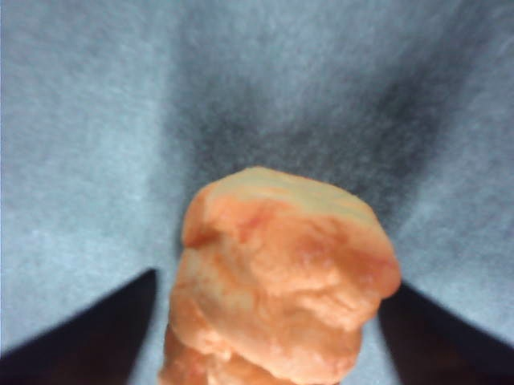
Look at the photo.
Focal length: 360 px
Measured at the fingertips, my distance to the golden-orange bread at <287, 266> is 4.6 cm.
